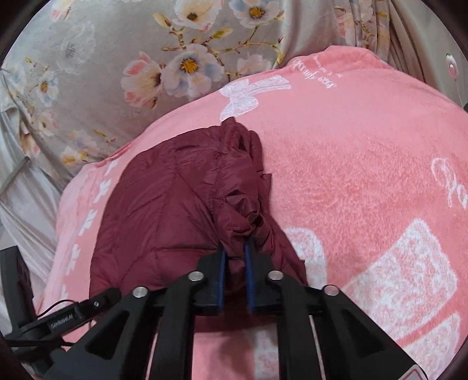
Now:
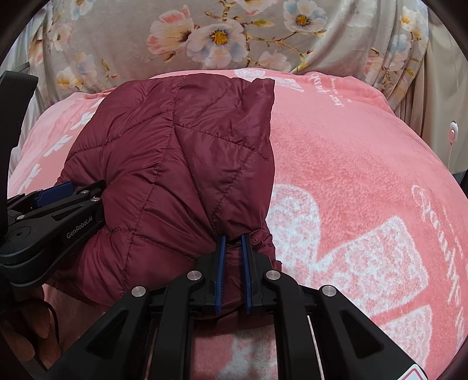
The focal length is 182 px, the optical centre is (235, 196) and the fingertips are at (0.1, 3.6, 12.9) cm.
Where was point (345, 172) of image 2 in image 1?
[350, 185]
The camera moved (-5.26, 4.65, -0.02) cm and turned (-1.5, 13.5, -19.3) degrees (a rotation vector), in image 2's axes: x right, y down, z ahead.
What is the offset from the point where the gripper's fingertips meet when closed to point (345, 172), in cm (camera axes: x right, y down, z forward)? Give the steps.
Same point in image 1: (350, 185)
Lens distortion: large, but it has little effect on this depth
Corrected for the turn = (350, 185) rotated by (1.5, -13.5, 19.3) degrees = (296, 210)
Parallax in x = 296 - 345 = -49 px
Pixels from centre = 296 - 235 = 61 px
Depth = (focal length × move right - pixels from centre × move ahead) / parallax = (182 × (-5.26) - 61 × (-0.02)) / (-49) = (-957.32 - (-1.22)) / (-49) = -956.1 / (-49) = 19.5 cm
Right of the camera ≈ 13.7 cm
Down from the camera ≈ -3.1 cm
Offset = (right, down, depth) - fingertips = (13.7, -3.1, 19.5) - (0.1, 3.6, 12.9) = (13.6, -6.7, 6.6) cm
Between the fingers? no
